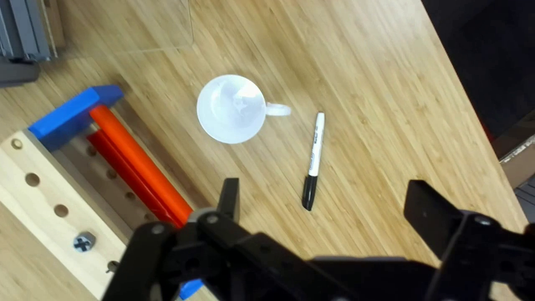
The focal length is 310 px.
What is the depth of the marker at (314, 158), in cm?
43.5
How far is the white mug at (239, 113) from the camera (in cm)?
32.3
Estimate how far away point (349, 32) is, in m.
0.382
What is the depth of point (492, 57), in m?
1.216
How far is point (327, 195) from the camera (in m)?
0.438
